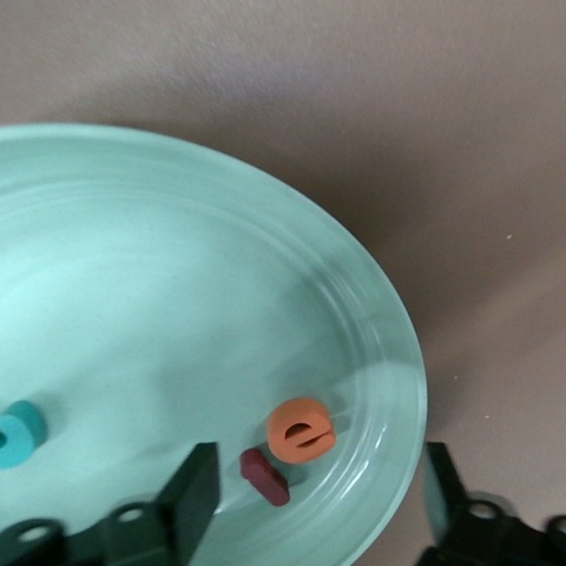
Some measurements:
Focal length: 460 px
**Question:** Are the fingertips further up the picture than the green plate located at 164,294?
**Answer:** No.

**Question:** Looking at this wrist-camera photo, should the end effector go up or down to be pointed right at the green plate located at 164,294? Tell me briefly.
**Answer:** Up from the camera's view.

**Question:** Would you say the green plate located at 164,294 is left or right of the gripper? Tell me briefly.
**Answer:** Left, as far as I can tell.

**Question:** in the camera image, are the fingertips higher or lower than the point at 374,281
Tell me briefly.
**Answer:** The fingertips are lower in the camera image.

